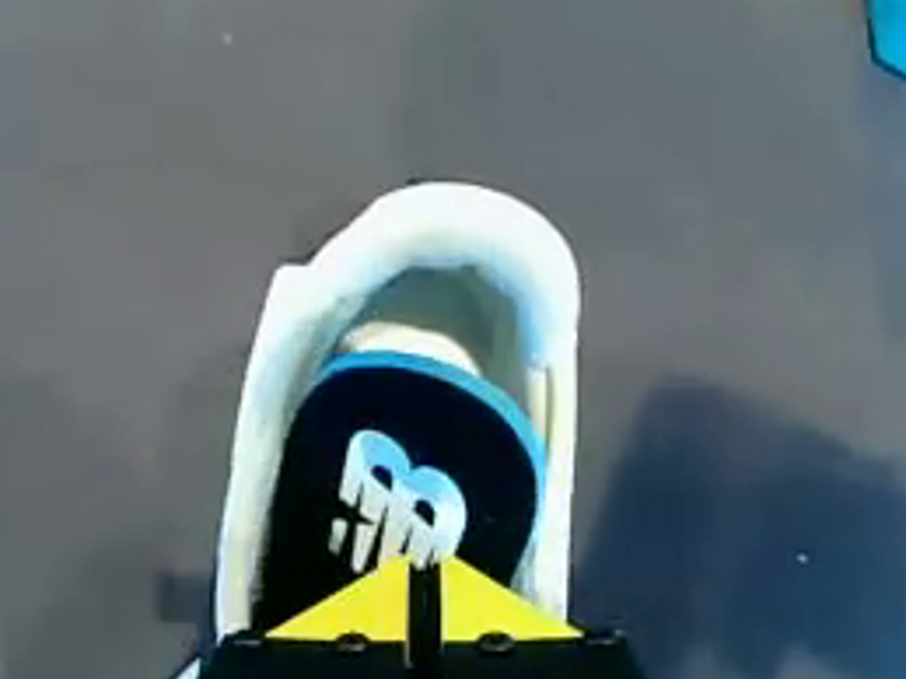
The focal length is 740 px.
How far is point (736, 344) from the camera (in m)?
0.268
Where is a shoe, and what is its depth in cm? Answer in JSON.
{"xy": [414, 365], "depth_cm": 13.4}
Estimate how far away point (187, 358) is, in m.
0.230
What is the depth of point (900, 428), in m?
0.277
